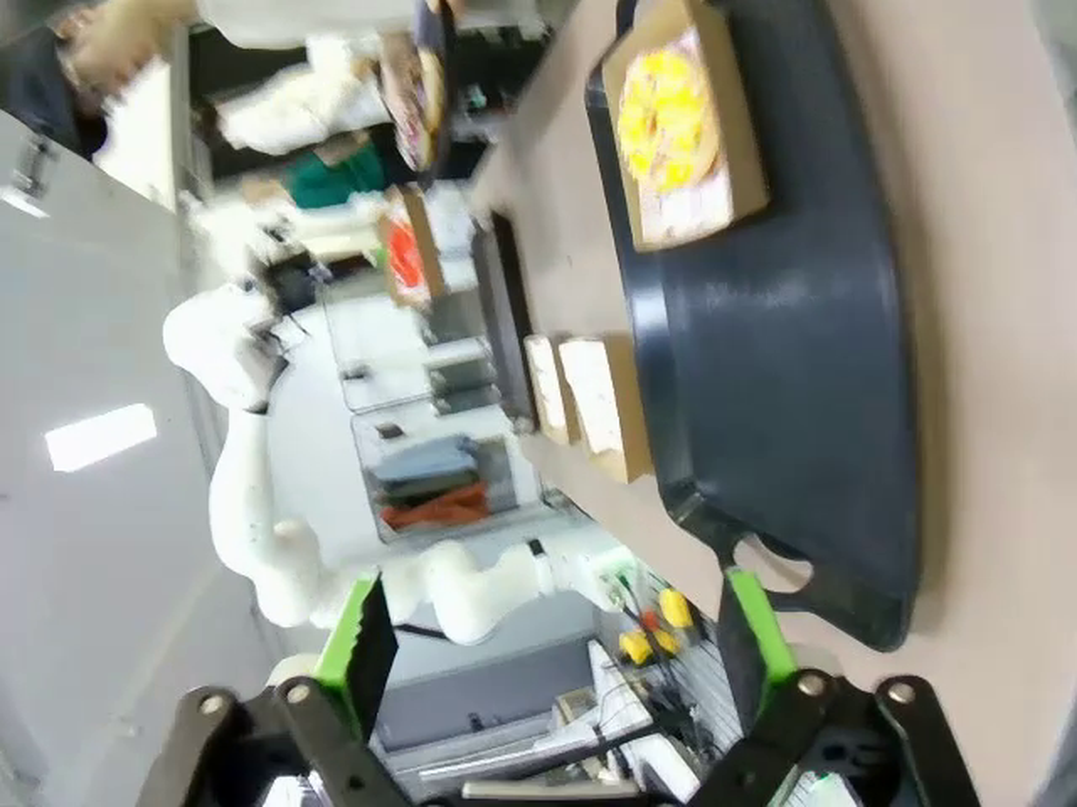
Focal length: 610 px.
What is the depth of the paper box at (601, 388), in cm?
63.6
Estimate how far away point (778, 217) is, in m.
0.313
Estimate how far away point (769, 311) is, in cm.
34.6
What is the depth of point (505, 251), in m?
0.934
